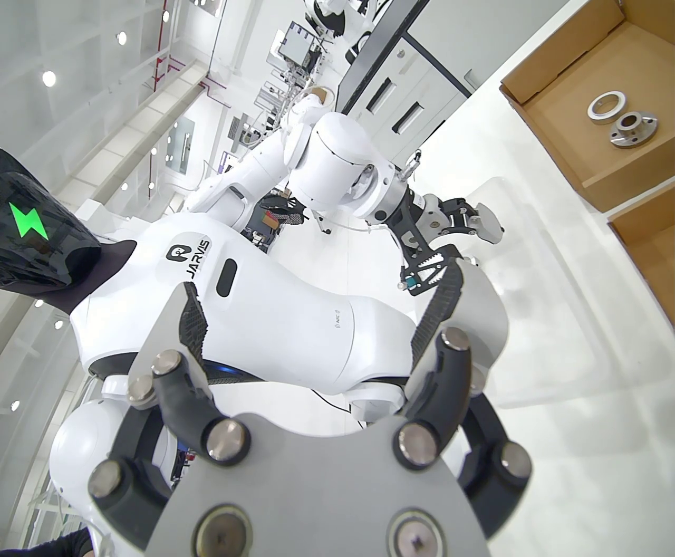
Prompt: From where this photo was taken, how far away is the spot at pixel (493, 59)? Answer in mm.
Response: 724 millimeters.

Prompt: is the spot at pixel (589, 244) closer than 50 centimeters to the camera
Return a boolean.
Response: True

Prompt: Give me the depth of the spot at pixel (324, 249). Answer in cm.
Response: 301.8 centimeters.

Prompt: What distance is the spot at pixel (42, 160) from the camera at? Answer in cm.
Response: 347.2 centimeters.

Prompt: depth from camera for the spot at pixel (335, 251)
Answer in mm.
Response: 2713 millimeters.

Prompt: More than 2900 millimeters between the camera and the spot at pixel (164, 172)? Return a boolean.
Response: True

